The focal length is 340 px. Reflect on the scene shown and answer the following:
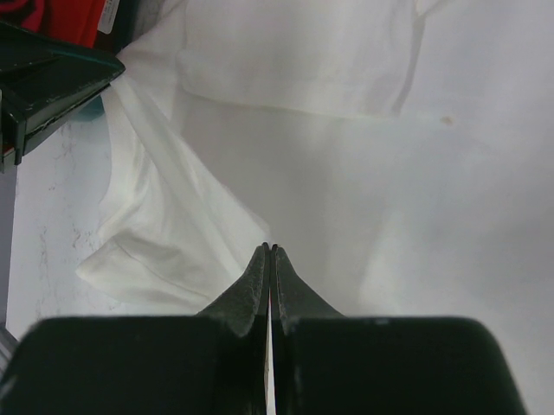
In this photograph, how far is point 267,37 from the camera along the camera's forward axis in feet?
0.816

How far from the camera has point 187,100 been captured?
0.960ft

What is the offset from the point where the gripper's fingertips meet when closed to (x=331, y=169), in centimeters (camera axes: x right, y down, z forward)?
(3.9, -4.7, 7.9)

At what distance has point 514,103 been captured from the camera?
0.174 metres

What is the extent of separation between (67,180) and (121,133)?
0.143m

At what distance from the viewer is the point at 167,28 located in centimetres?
30.0

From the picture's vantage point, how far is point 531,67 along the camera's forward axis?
170mm

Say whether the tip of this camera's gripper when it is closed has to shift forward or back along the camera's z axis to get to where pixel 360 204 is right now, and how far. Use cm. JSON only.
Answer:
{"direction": "forward", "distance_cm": 7.0}

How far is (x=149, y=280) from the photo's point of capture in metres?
0.309

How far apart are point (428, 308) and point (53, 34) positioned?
313 mm

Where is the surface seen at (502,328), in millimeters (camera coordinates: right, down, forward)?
(124, 66, 182)

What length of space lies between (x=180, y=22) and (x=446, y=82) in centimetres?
22.5

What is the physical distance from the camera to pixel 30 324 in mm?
472

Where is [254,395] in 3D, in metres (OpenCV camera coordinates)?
(-0.004, 0.036, 0.065)

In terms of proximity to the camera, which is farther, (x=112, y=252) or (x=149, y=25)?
(x=112, y=252)

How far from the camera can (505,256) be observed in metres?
0.180

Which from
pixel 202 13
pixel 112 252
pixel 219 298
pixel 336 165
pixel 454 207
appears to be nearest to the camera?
pixel 219 298

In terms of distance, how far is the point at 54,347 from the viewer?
0.032 metres

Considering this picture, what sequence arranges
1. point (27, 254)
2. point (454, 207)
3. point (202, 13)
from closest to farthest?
1. point (454, 207)
2. point (202, 13)
3. point (27, 254)

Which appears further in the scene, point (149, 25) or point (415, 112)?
point (149, 25)

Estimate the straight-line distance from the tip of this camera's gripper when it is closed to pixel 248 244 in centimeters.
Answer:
6.7

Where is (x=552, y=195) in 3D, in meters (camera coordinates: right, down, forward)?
(0.139, -0.006, 0.168)

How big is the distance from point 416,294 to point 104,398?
8.07 inches

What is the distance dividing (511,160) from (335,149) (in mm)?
99

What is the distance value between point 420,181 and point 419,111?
41 mm

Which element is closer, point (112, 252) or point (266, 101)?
point (266, 101)

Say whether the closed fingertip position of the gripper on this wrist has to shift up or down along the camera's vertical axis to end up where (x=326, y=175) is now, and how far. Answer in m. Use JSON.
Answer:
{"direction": "up", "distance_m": 0.043}
